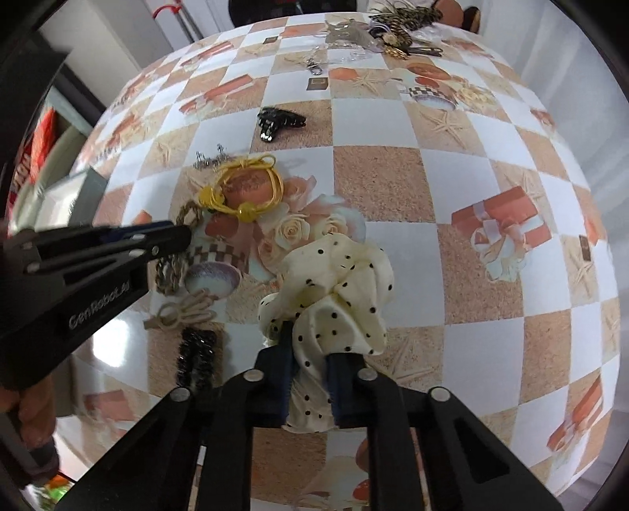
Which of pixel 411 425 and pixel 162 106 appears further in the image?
pixel 162 106

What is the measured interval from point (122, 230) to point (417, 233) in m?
0.18

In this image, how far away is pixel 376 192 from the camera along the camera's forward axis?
14.9 centimetres

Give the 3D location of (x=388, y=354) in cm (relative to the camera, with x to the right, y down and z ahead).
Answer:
(4.5, 4.8, 12.4)

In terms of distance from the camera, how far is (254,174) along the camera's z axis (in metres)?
0.17

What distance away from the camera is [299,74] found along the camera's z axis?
0.20m

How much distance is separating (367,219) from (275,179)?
69 millimetres

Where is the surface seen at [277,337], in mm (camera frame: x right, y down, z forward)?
(-14, 31, 106)

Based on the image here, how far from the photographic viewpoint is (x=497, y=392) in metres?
0.10

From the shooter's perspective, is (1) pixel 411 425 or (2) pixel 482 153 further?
(2) pixel 482 153

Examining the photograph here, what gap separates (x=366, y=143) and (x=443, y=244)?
92mm

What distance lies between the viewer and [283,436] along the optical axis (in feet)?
0.39

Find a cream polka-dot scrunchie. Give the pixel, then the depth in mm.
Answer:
[334, 291], 96 mm

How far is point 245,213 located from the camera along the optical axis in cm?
15.0

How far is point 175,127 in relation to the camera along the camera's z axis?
0.20m

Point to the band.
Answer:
[172,271]

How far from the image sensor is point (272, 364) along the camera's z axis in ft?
0.28

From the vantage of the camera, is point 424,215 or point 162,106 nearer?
point 424,215

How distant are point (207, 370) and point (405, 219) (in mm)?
154
